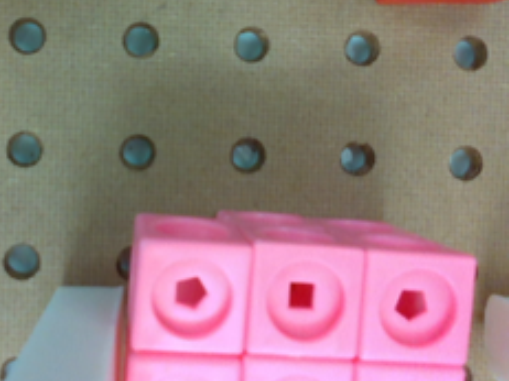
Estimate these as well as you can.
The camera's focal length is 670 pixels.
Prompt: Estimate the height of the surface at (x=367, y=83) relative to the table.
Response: 0.0 inches

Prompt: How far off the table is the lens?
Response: 6.0 inches

